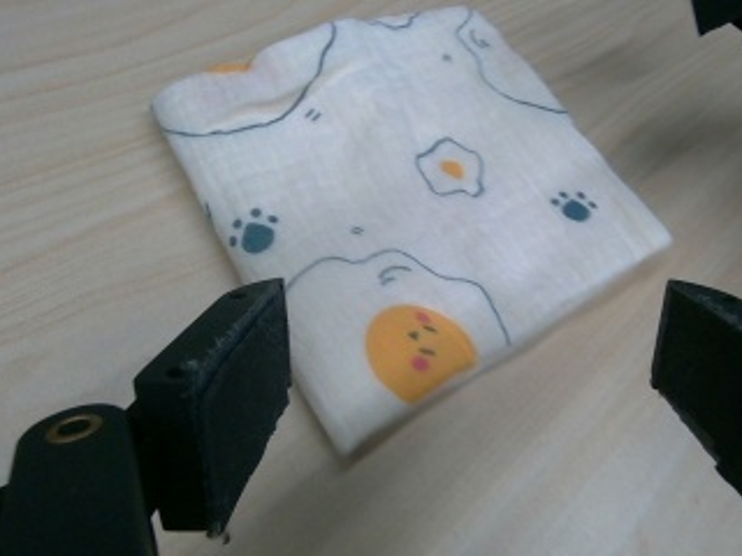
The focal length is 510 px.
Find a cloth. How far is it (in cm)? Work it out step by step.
Pixel: (406, 186)
Edges: (311, 31), (509, 353)
Size in pixels = sqrt((509 - 311)^2 + (353 - 31)^2) = 378 px
Real size ≈ 14.3 cm
Distance from the camera = focal length * real size / size in pixels = 510 * 14.3 / 378 = 19.3 cm
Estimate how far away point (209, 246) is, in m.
0.168
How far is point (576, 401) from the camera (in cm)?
17.3
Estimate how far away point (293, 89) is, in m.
0.185
